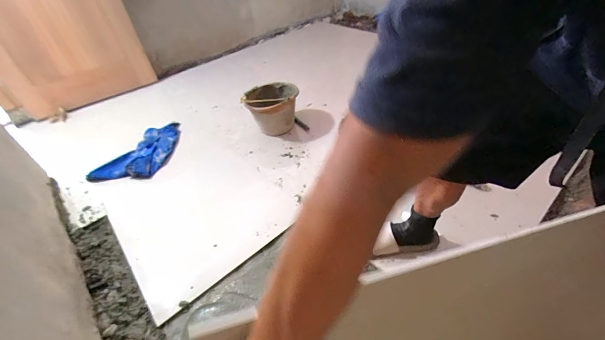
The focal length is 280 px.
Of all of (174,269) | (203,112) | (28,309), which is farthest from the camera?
(203,112)

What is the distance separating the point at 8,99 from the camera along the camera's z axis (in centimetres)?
178.8

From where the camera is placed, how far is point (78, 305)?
81.6 cm

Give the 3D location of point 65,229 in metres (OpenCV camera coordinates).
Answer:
(-0.938, 0.234, 1.127)

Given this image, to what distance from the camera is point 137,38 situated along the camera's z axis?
2117 mm

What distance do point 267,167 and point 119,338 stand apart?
799 millimetres

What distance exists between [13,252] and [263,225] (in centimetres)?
67.6

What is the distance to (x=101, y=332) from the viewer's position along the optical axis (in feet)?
2.790

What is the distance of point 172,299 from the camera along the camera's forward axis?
0.902m

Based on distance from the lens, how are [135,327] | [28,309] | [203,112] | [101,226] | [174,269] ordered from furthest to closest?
[203,112] → [101,226] → [174,269] → [135,327] → [28,309]

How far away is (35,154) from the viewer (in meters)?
1.828

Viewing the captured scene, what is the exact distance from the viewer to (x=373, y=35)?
8.048 feet

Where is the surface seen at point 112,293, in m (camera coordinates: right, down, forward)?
(-0.641, 0.417, 0.958)

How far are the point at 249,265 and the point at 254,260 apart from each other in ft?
0.071

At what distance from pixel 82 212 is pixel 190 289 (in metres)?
0.711

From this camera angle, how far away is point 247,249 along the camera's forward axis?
39.92 inches

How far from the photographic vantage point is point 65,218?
1187 millimetres

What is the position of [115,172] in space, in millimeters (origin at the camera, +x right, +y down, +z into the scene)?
(-893, 12, 1356)

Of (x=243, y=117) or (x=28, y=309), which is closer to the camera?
(x=28, y=309)

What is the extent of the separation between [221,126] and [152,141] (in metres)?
0.372

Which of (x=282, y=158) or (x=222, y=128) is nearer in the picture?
(x=282, y=158)

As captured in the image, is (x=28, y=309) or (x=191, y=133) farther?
(x=191, y=133)

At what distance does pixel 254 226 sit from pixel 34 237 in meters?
0.640
